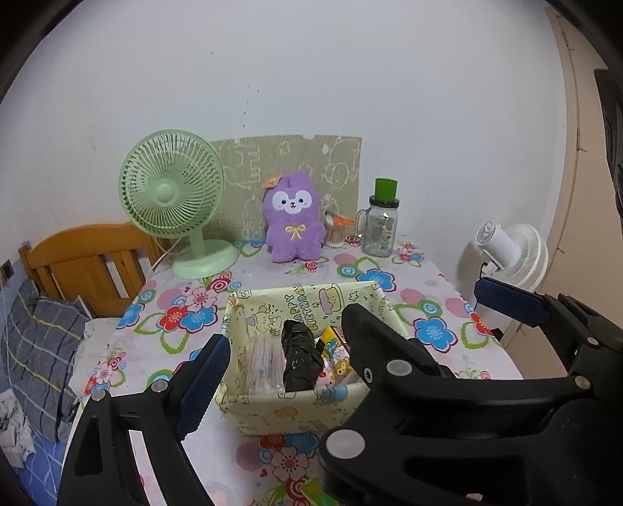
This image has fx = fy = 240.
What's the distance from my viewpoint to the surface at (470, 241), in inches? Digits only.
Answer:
30.0
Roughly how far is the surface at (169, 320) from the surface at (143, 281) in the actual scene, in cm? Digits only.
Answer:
41.8
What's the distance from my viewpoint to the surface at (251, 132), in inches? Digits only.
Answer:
20.1
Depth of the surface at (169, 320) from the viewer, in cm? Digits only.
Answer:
37.5
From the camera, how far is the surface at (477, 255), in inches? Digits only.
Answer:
31.4
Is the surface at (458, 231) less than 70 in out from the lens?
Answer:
Yes.
